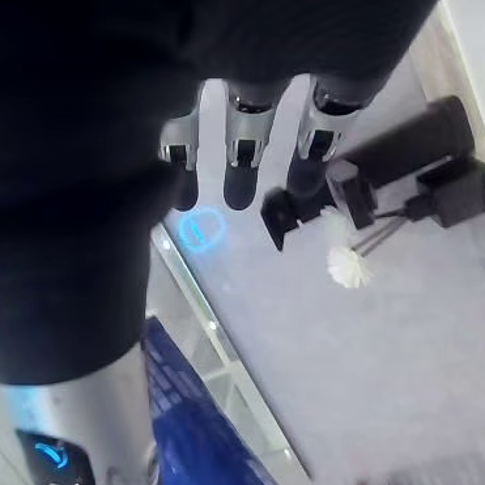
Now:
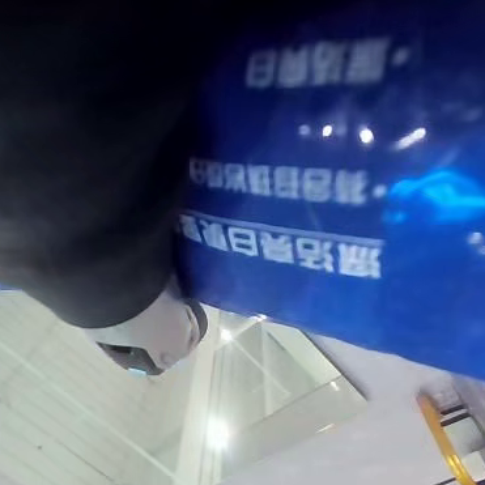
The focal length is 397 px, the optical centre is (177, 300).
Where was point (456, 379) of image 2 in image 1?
[394, 480]
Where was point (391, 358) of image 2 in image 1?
[340, 446]
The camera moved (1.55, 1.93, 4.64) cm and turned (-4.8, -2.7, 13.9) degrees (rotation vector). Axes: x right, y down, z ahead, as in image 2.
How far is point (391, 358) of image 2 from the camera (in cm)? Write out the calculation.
In image 1: (340, 446)
Lens distortion: small
With the camera's turn undone = (340, 446) rotated by (4.8, 2.7, -13.9) degrees = (385, 367)
Shift in y = 367 - 358 = 9 px, too small to triangulate
Estimated depth ≈ 51.6 cm
